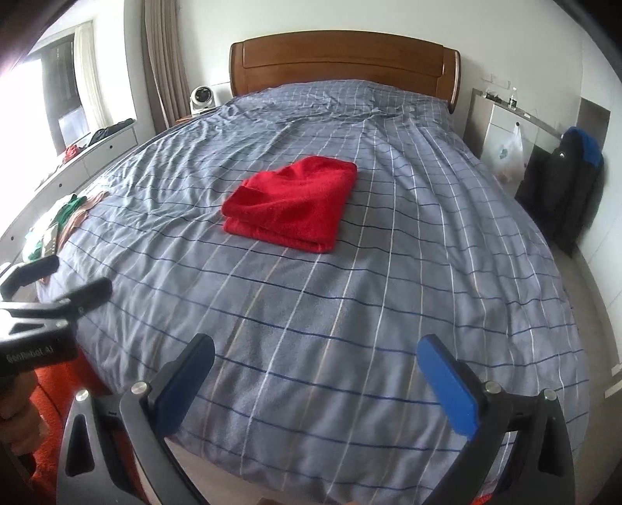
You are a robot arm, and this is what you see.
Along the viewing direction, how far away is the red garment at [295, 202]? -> 338 mm.
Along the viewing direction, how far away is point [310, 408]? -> 196 mm.
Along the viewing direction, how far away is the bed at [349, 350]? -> 229 mm.
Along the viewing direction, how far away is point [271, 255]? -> 321 mm.
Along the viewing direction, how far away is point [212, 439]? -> 183 mm.
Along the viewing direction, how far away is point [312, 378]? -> 213 mm.
